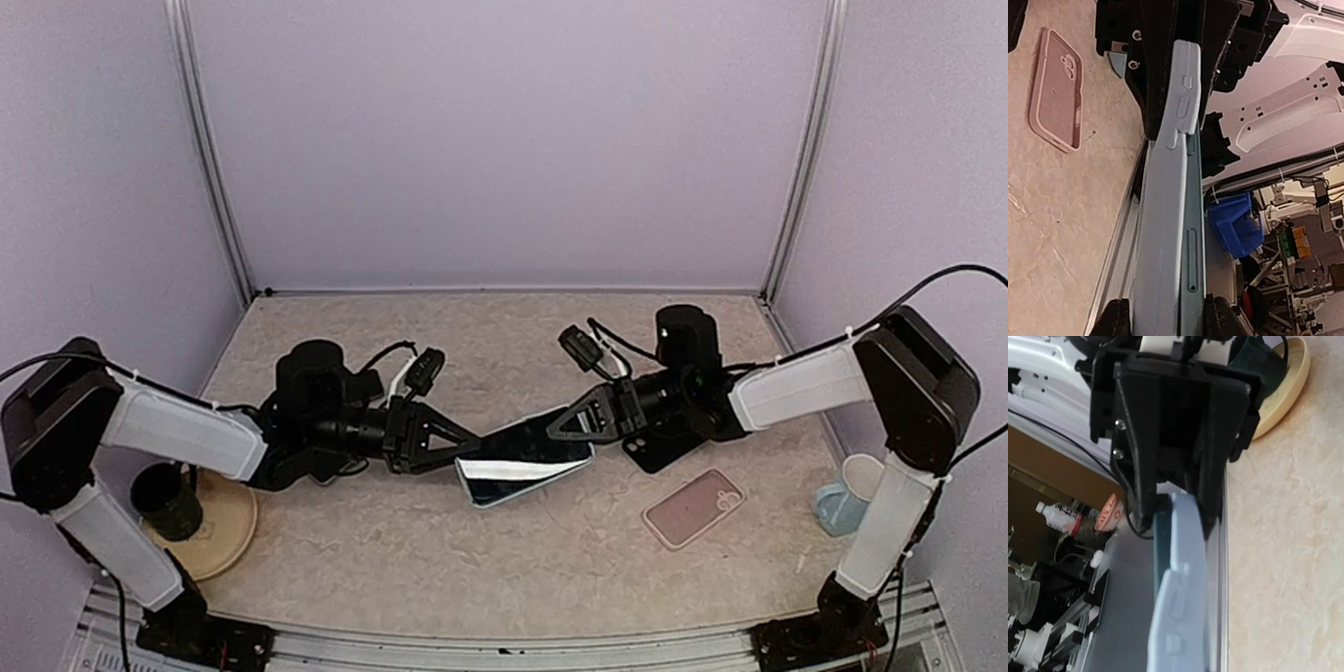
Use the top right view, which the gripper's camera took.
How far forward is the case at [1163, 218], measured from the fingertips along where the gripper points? 0.014 m more.
